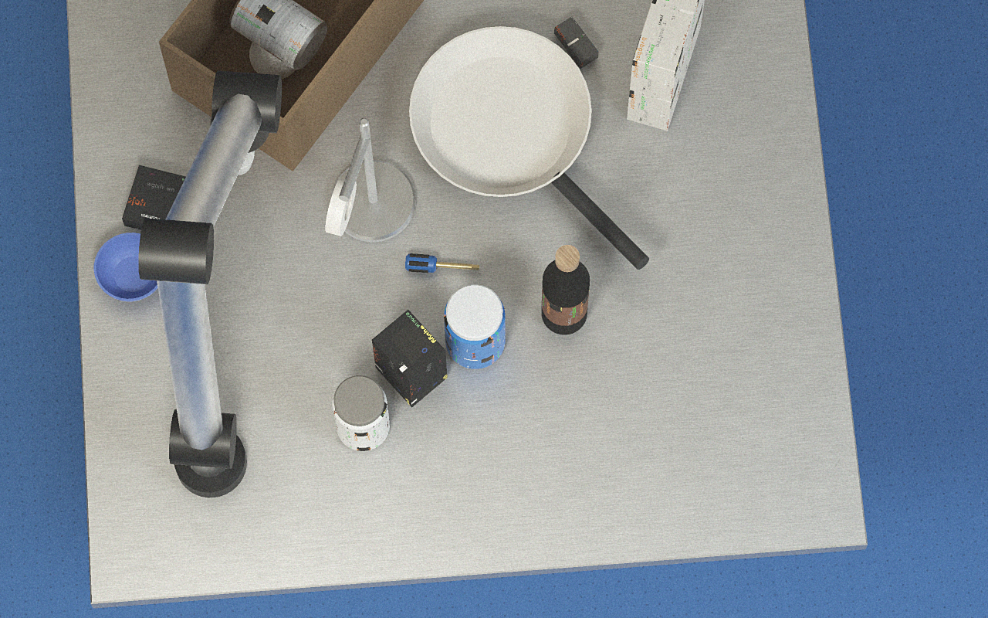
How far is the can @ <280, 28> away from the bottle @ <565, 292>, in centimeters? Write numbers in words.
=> Fifty-two centimetres.
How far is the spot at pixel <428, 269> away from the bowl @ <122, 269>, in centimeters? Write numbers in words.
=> Forty centimetres.
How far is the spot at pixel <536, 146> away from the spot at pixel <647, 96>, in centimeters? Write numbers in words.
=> Eighteen centimetres.
